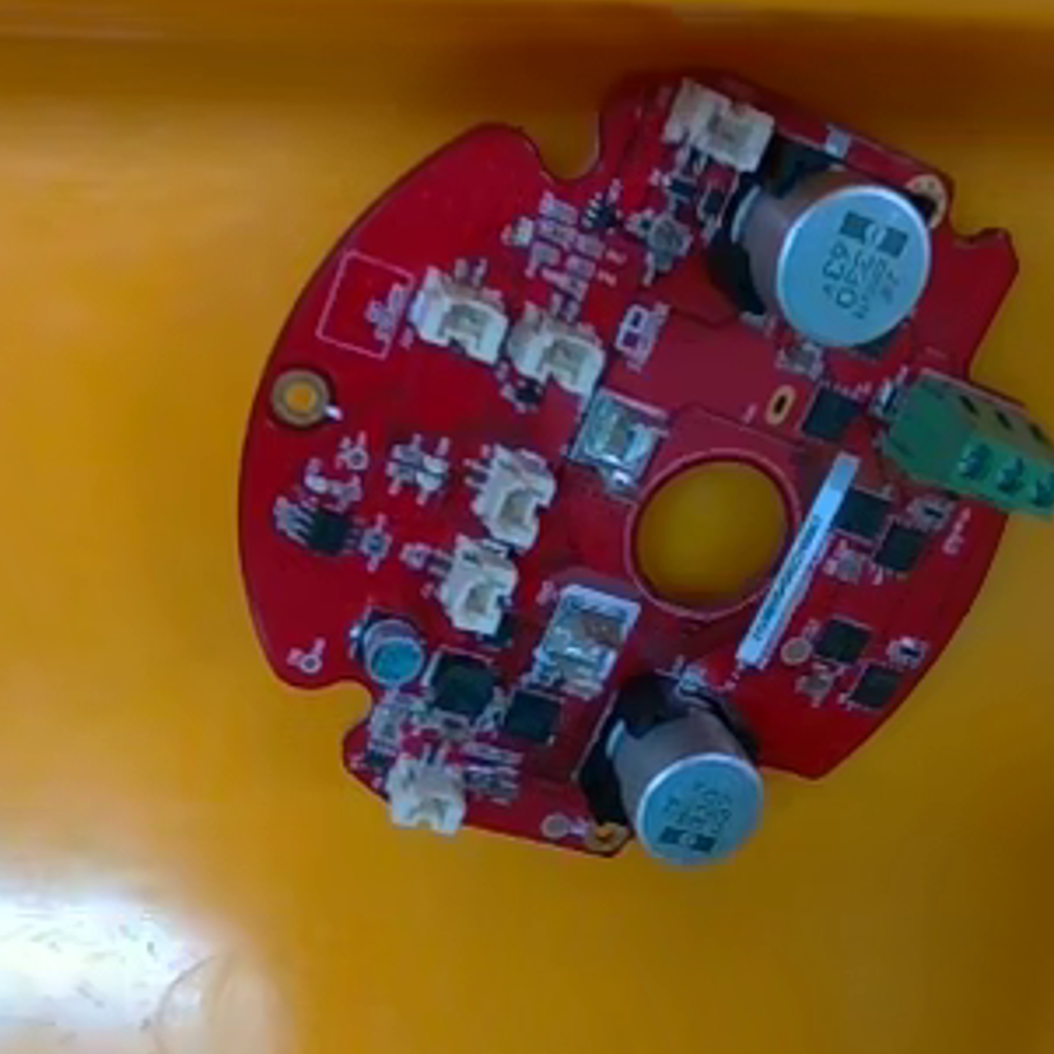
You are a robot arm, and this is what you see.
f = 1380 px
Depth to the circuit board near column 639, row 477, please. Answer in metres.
About 0.153 metres.
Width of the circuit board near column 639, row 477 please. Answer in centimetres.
Approximately 9.2 centimetres.
